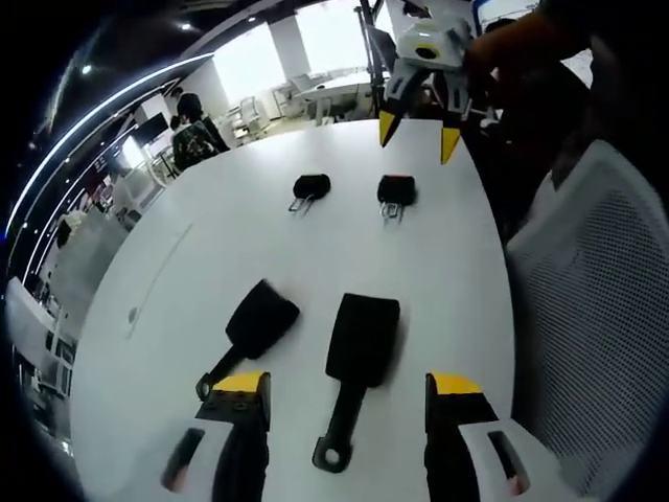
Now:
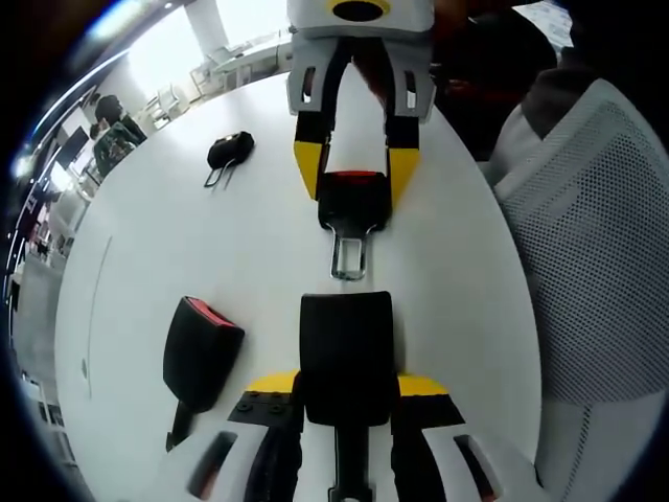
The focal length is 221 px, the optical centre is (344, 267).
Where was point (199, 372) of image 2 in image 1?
[261, 326]
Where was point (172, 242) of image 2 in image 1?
[256, 242]
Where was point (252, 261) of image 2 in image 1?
[317, 268]
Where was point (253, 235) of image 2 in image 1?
[321, 252]
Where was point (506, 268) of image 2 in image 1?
[496, 305]
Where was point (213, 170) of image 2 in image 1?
[296, 199]
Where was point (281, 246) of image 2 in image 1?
[339, 262]
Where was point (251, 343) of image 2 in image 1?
[302, 319]
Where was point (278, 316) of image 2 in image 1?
[326, 306]
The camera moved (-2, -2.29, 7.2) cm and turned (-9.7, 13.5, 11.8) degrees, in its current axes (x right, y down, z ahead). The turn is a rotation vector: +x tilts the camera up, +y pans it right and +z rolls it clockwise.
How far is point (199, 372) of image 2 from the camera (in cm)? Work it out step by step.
Same point in image 1: (261, 326)
Lens distortion: too large to triangulate
Depth ≈ 10.6 cm
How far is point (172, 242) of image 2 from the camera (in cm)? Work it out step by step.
Same point in image 1: (256, 242)
Lens distortion: too large to triangulate
Depth ≈ 18.5 cm
